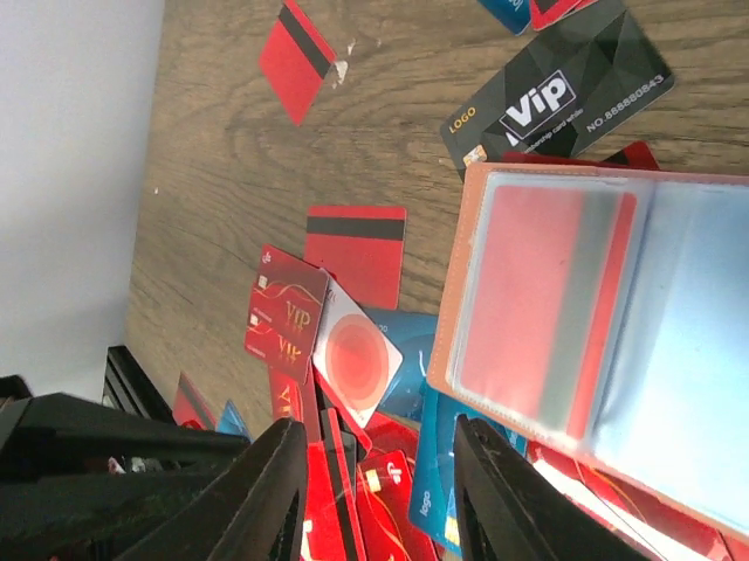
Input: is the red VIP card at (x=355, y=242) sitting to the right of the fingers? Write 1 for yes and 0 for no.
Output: 0
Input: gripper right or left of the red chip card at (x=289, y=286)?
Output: Right.
